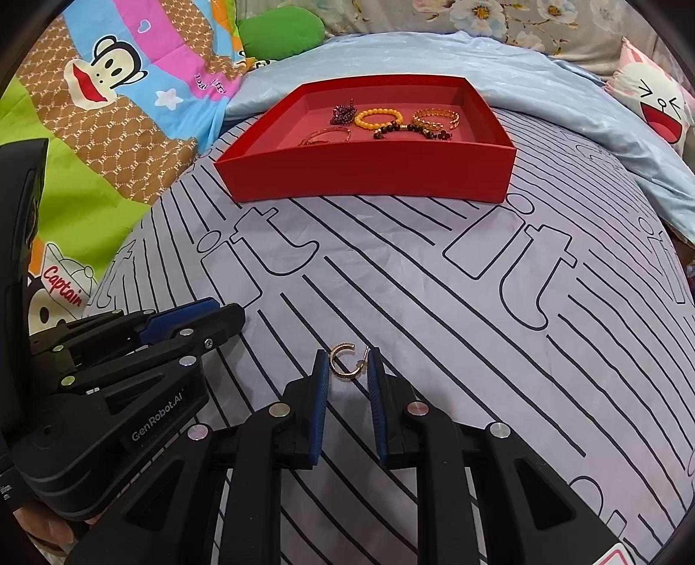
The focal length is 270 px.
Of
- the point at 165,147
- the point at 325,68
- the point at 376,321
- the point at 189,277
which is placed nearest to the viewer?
the point at 376,321

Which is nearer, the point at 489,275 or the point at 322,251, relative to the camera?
the point at 489,275

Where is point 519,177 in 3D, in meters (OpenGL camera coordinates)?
(0.154, 0.104, -0.192)

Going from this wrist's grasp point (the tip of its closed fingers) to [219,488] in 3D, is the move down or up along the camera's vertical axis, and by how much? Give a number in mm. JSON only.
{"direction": "down", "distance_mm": 23}

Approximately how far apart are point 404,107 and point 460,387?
0.35m

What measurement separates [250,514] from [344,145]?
19.3 centimetres

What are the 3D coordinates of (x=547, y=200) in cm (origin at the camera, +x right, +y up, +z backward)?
(16.8, 7.8, -17.3)

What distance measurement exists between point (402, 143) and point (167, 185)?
1.195 feet

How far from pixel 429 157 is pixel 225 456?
0.19 metres

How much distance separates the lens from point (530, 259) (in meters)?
0.15

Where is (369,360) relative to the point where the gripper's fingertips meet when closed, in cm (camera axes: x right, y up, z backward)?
(0.8, 0.8, 1.7)

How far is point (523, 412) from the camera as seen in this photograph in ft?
0.34

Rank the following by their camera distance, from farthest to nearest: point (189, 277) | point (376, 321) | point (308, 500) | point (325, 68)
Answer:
point (325, 68)
point (189, 277)
point (376, 321)
point (308, 500)

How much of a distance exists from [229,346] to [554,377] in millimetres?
190

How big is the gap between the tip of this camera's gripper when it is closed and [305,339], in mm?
34

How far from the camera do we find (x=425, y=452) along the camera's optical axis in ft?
0.20

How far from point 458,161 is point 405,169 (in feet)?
0.13

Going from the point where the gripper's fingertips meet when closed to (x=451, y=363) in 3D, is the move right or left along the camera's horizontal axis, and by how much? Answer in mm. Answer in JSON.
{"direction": "right", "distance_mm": 51}

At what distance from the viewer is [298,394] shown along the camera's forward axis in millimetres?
90

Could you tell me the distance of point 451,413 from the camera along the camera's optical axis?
0.374ft

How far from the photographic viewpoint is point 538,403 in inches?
4.10

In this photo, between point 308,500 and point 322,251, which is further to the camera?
point 322,251

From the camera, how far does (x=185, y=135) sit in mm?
352

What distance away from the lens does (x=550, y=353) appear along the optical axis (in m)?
0.12

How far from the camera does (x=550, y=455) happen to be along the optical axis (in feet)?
0.29

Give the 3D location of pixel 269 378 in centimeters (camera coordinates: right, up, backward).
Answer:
(-4.4, -4.7, -14.0)

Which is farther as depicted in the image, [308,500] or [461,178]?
[461,178]
